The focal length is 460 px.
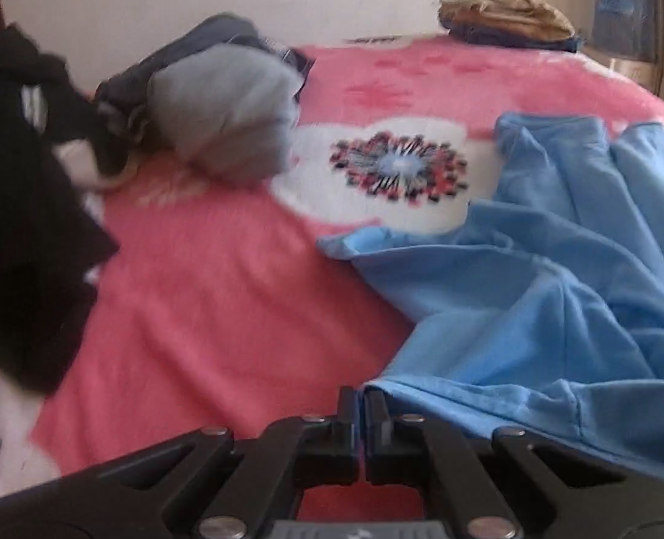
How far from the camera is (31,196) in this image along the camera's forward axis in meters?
0.299

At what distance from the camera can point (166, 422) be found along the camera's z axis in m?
0.227

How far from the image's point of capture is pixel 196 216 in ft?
1.244

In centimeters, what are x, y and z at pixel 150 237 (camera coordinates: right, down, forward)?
(-15.3, -2.8, 36.3)

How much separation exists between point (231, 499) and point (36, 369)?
0.856 ft

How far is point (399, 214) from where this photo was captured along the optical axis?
348mm

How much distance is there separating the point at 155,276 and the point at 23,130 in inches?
7.34

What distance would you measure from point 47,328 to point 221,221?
0.540 ft

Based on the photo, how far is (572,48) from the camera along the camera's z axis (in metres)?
0.733

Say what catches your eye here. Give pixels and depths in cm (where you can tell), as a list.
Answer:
- light blue garment (611, 300)
- pink flowered bedspread (232, 288): 30.2 cm

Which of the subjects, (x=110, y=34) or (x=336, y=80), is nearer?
(x=336, y=80)

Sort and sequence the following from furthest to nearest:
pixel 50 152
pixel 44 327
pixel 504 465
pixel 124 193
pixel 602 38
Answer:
pixel 602 38 > pixel 124 193 > pixel 50 152 > pixel 44 327 > pixel 504 465

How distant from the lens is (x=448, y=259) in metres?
0.252

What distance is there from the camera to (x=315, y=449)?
0.300 ft

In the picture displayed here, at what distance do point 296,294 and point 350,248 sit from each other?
45 millimetres

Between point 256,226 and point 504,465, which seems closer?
point 504,465

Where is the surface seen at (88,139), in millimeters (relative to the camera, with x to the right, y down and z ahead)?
(-238, -128, 387)

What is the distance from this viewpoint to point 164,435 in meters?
0.220
